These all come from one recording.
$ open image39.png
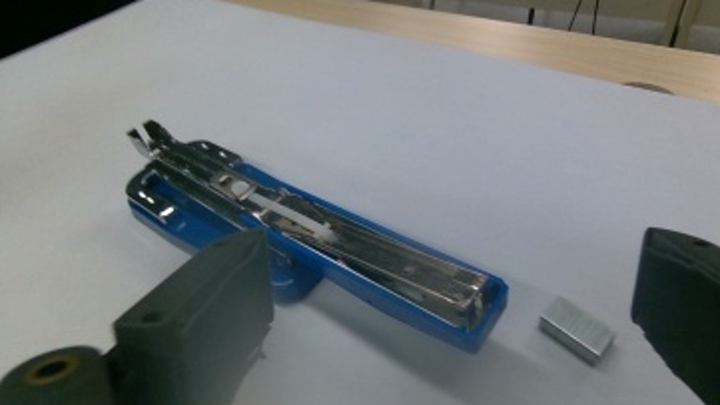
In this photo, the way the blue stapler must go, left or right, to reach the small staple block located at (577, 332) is right.
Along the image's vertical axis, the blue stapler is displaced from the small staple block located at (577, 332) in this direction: up.
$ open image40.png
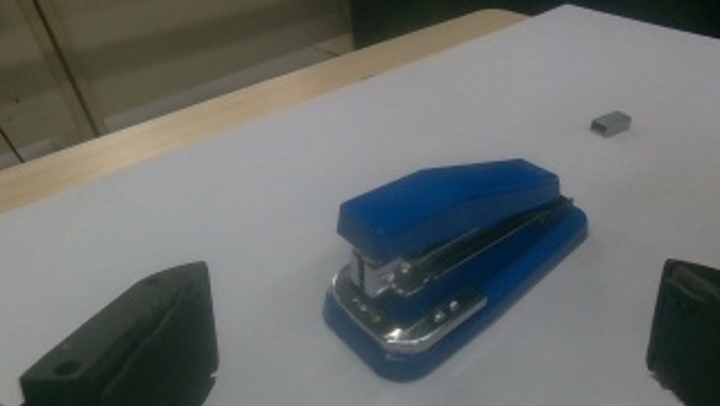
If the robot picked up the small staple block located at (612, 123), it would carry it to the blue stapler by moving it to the left in the frame.
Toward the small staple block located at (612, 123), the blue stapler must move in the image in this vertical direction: up.
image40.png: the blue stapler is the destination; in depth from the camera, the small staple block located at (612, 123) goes closer
